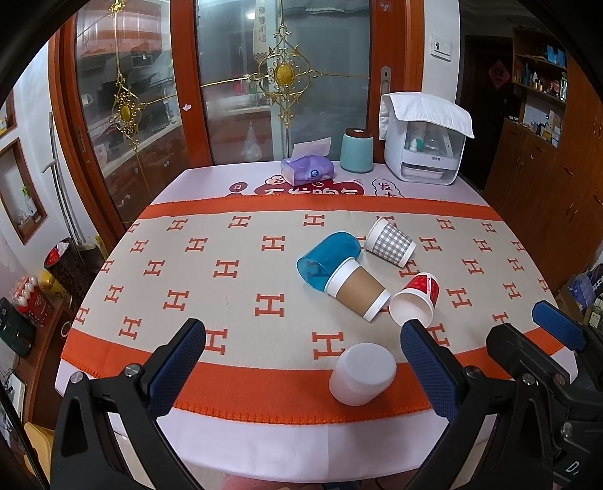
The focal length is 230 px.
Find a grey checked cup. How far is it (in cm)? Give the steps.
Position in the image: (390, 242)
Opposite edges: (381, 258), (398, 228)
Span in pixels = sqrt((398 - 381)^2 + (258 - 228)^2) = 34 px
Real span ≈ 6.3 cm
Depth = focal length * real span / span in pixels = 230 * 6.3 / 34 = 42.6 cm
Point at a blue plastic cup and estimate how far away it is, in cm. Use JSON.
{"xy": [328, 260], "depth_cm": 35.8}
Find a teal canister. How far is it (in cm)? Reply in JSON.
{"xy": [356, 150], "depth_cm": 66.7}
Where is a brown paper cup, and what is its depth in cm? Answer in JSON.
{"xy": [358, 289], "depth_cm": 31.8}
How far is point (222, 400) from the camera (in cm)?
25.3
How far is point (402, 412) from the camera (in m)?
0.232
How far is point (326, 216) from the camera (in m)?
0.540
